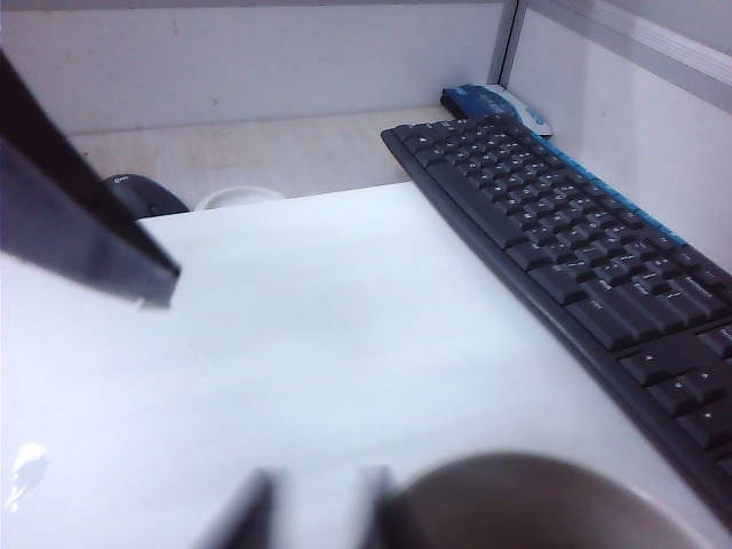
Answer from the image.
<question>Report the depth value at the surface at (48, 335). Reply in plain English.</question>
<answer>Estimated at 29.1 cm.</answer>
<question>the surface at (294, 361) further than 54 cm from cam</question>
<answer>nope</answer>
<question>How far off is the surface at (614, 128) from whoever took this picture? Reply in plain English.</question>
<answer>53.4 cm from the camera.</answer>
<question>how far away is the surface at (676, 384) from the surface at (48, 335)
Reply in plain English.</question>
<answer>I get 33.5 cm.</answer>
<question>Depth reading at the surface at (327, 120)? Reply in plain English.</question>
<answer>63.2 cm, roughly.</answer>
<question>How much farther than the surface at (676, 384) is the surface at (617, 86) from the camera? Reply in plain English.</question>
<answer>26.0 cm farther.</answer>
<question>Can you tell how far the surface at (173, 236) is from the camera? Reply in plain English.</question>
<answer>I'd say 36.5 cm.</answer>
